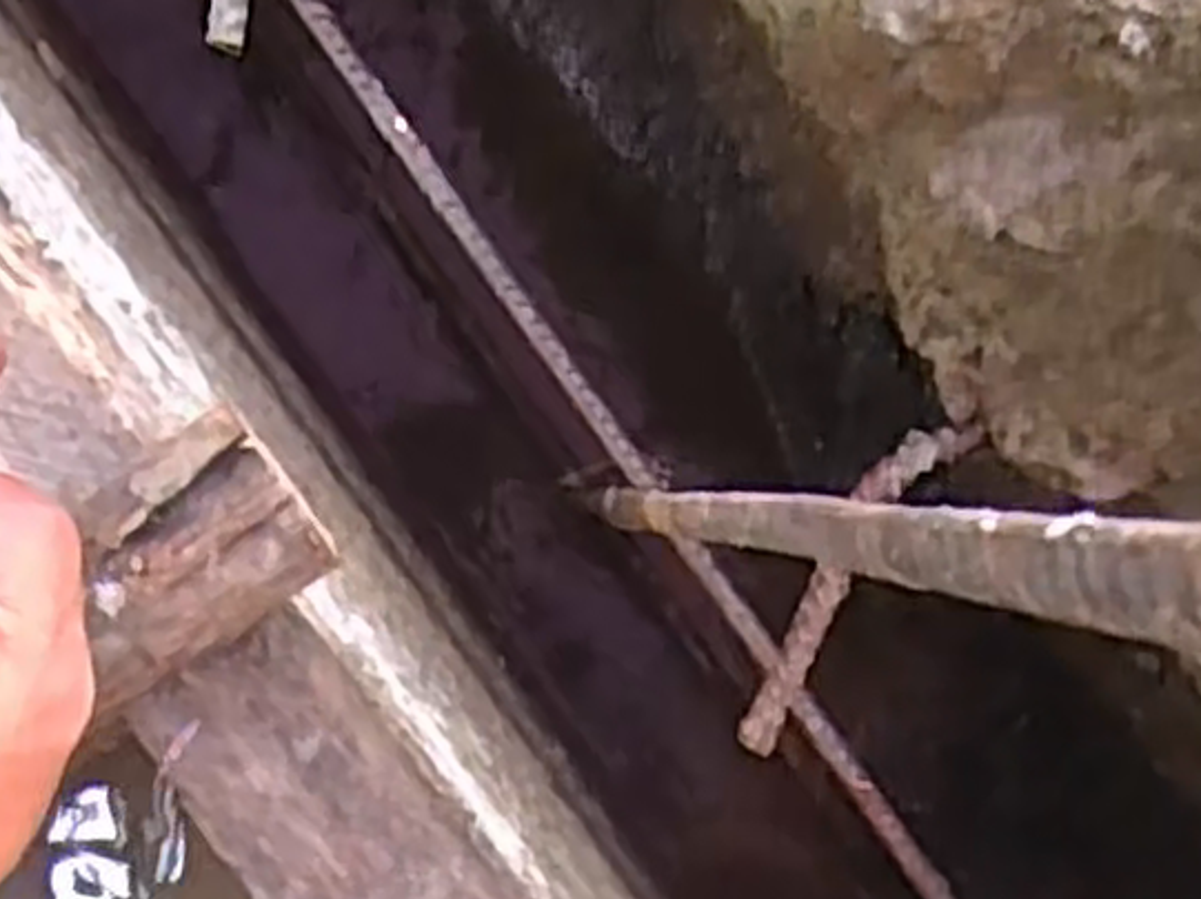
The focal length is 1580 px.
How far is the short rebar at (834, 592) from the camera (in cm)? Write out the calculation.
Edge pixels: (952, 425), (739, 741)
True size: about 11.3 cm
Size in pixels = sqrt((952 - 739)^2 + (741 - 425)^2) = 381 px
Distance from the camera = focal length * true size / size in pixels = 1580 * 11.3 / 381 = 46.9 cm
